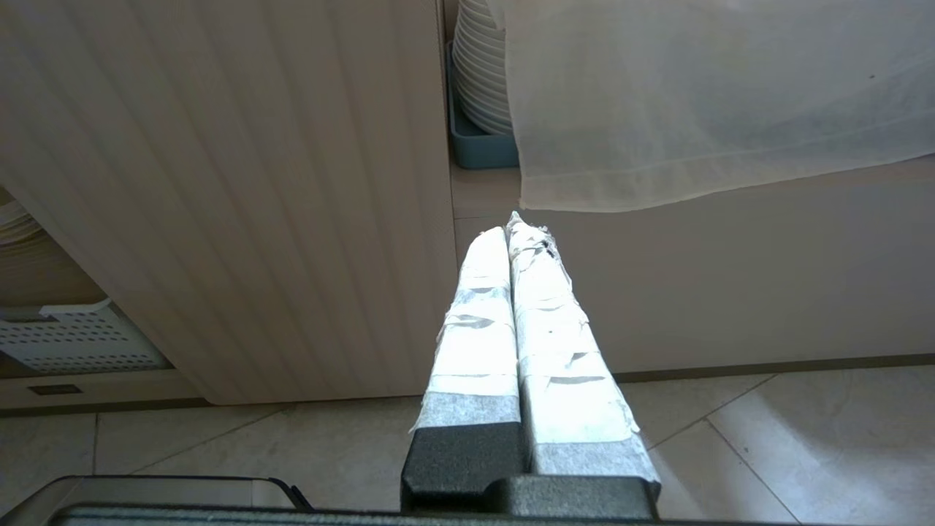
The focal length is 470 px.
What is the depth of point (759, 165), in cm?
49.3
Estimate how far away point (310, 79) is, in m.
0.36
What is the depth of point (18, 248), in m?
0.54
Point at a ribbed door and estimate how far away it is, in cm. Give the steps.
Location: (220, 182)
Endpoints: (22, 201), (451, 201)
Size in the image = 451 - 22 = 429 px
True size ≈ 39.7 cm
Distance = focal length × true size / size in the image = 470 × 39.7 / 429 = 43.5 cm
